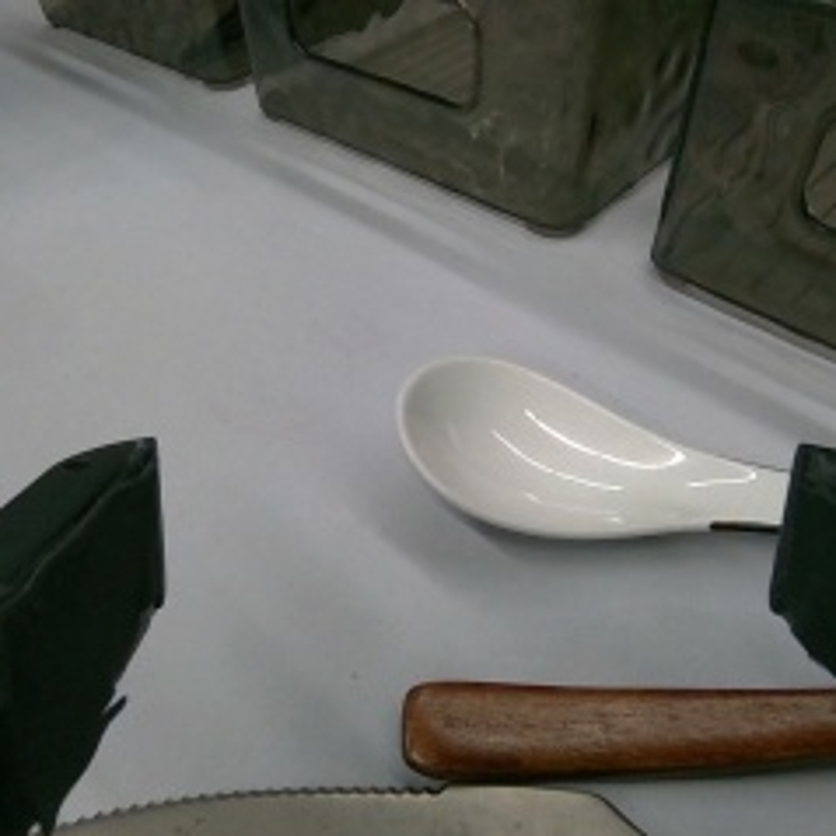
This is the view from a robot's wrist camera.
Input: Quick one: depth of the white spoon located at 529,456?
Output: Estimated at 16.6 centimetres.
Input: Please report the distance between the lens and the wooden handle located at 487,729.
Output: Estimated at 13.0 centimetres.
